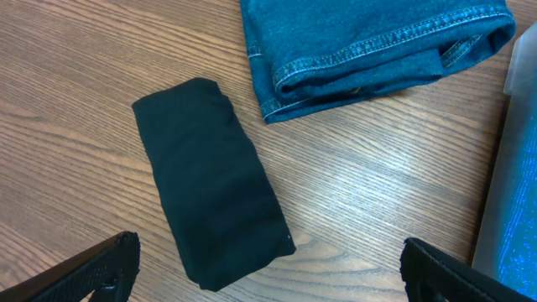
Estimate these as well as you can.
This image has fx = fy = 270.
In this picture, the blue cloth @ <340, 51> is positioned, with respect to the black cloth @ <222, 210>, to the right.
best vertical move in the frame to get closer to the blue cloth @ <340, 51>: up
